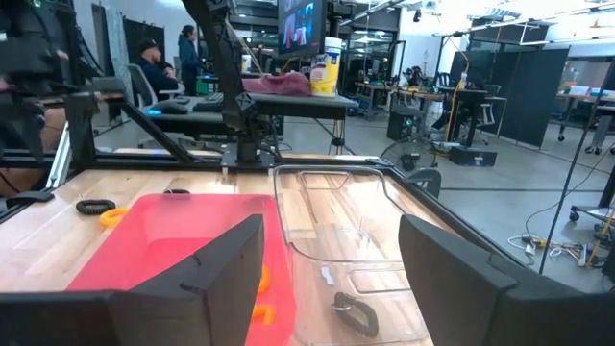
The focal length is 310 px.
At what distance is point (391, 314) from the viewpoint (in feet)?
1.140

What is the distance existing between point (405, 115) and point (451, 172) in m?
1.164

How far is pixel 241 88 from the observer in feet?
2.250

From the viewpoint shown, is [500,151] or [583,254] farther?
[500,151]

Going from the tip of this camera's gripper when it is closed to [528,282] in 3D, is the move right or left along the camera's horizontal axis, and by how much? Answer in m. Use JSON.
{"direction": "right", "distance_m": 0.034}

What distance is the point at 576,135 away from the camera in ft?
15.611

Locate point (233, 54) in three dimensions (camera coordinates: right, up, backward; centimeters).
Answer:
(-14.5, 24.9, -64.1)

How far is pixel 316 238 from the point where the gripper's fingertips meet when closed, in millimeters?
388

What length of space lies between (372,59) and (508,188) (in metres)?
2.995

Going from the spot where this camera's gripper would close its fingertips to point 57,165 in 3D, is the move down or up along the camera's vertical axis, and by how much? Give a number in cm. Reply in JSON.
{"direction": "up", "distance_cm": 3.6}

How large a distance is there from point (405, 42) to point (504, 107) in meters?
1.861

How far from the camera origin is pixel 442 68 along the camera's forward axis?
4.906m

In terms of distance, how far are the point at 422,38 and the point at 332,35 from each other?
177.63 inches

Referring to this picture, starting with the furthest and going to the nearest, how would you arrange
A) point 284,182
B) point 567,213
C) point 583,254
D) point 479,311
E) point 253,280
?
point 567,213
point 583,254
point 284,182
point 253,280
point 479,311

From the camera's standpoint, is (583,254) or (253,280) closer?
(253,280)

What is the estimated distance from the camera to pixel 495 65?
4.888 metres

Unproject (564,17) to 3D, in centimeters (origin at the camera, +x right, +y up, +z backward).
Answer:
(365.4, 220.2, -430.8)

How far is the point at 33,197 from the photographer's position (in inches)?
20.86

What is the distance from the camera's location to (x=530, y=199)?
299.3cm

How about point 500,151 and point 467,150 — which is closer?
point 467,150

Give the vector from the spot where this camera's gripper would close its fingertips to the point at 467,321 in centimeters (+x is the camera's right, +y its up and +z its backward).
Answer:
(2.7, -1.5, 3.9)

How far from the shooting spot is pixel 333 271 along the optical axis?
412mm

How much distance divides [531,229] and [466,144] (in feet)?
6.493

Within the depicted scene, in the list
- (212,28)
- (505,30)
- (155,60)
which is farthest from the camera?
(505,30)

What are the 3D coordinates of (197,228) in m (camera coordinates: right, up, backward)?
(-0.156, -0.078, -0.452)

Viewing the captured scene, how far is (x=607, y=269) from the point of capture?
1908 mm

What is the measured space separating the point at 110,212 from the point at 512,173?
14.298ft
